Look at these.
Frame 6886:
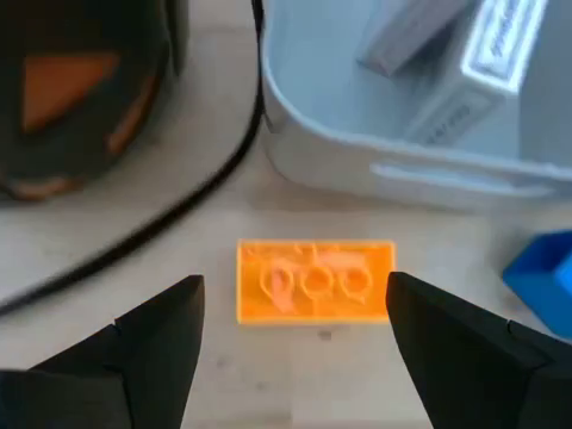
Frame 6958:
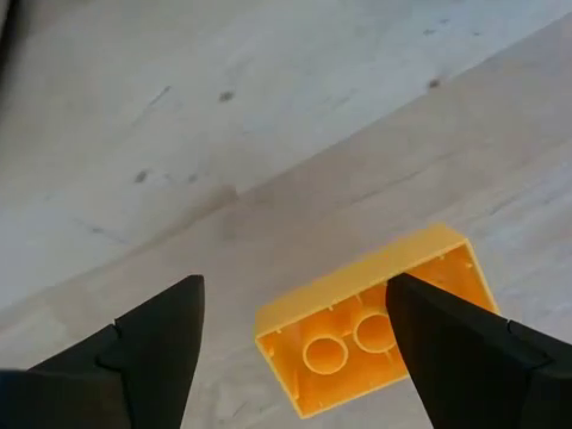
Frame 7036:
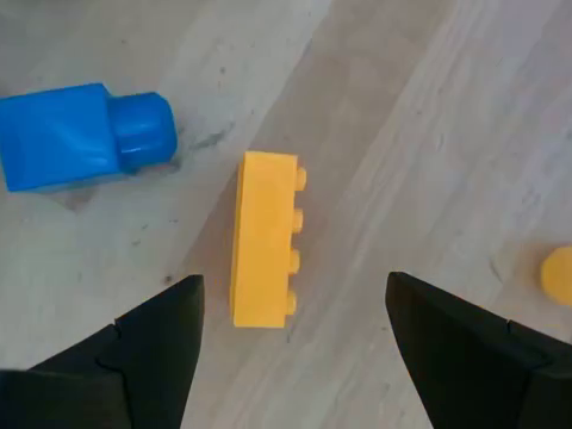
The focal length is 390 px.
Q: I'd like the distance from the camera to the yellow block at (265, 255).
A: 140 millimetres
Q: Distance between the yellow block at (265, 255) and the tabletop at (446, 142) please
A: 105 millimetres
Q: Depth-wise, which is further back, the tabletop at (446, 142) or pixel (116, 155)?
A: the tabletop at (446, 142)
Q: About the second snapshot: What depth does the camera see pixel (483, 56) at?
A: 166 millimetres
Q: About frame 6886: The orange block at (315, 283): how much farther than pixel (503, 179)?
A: 33 millimetres
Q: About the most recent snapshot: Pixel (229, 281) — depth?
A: 169 millimetres
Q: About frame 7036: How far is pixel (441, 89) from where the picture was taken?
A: 183 millimetres
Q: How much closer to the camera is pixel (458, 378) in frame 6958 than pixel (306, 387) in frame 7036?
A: 102 millimetres
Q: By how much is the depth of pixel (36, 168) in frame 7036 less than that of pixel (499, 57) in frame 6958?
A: 43 millimetres
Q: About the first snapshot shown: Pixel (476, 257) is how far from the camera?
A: 188 millimetres
